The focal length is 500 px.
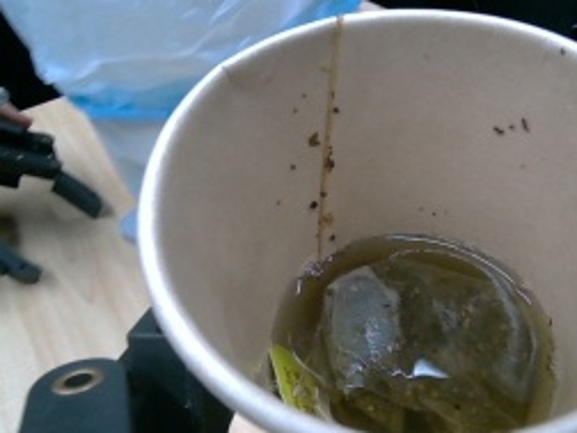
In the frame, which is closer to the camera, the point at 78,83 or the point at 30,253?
the point at 78,83

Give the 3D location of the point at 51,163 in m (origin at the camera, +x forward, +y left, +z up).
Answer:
(0.413, 0.179, 0.040)

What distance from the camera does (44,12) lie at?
0.28m

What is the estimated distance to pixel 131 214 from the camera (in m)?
0.38

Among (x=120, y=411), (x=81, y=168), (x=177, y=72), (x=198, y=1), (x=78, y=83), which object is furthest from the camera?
(x=81, y=168)

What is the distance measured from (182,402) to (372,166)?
0.196 ft

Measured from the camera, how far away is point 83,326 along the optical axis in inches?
13.79

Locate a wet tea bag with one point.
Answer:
[415,333]

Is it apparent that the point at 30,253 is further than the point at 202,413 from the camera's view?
Yes

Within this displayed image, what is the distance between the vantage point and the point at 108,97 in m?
0.30

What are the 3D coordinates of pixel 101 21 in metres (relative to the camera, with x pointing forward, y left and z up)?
(0.261, 0.089, 0.095)

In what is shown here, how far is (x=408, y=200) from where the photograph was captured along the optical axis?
110 mm

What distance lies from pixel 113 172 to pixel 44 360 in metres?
0.19

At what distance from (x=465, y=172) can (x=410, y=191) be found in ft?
0.04

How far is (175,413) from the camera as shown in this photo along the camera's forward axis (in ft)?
0.23

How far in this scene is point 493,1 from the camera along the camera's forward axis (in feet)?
5.25

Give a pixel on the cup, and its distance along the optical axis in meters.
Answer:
[433, 191], 0.106 meters

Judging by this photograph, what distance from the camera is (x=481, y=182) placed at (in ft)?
0.32

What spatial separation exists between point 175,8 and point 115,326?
0.677 feet
